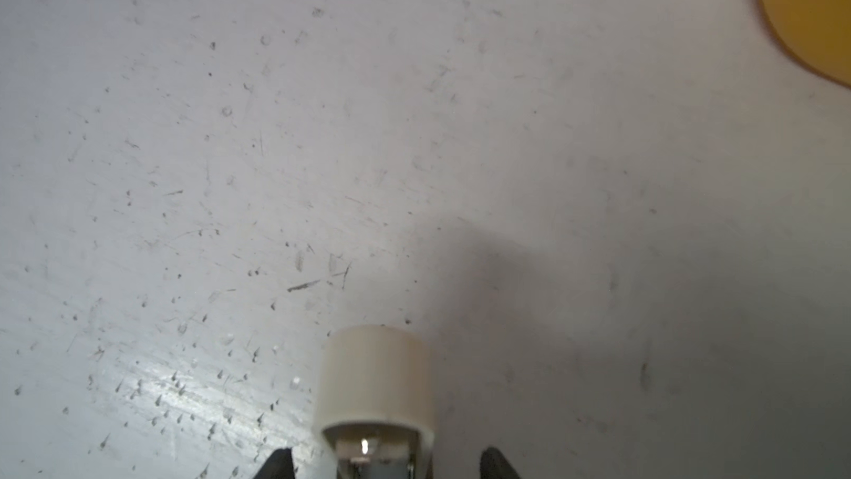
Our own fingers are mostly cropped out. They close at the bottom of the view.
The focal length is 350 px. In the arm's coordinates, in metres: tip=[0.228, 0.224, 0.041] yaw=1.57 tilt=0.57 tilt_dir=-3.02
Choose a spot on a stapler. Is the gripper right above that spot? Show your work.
Stapler: pixel (376, 380)
Going straight down, the gripper lands at: (384, 456)
Offset right in the picture ≈ 0.002 m
Offset up in the picture ≈ 0.029 m
Picture right, in the arm's axes = (cos(yaw), sin(yaw)) = (cos(1.57), sin(1.57)) = (0.001, 1.000)
Picture up, in the arm's axes = (-sin(yaw), cos(yaw)) = (-1.000, 0.001)
Move = offset right · picture right + offset up · picture up = 0.002 · (0.001, 1.000) + 0.029 · (-1.000, 0.001) = (-0.029, 0.002) m
Target = tip + move = (0.228, 0.224) + (-0.029, 0.002) = (0.199, 0.226) m
Length of the move = √((-0.029)² + 0.002²) = 0.029 m
Lined up (within 0.02 m)? 0.029 ≥ 0.02, so no
